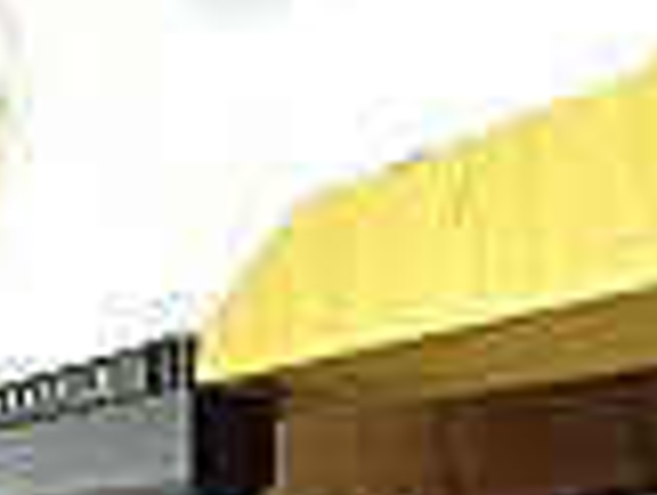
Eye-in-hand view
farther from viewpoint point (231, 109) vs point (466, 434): Point (466, 434)
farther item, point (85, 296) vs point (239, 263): Point (85, 296)
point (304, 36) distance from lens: 0.338 metres
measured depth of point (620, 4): 0.226 metres
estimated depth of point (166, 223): 0.384 metres
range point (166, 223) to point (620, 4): 0.242 metres
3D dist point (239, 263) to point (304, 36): 0.105 metres
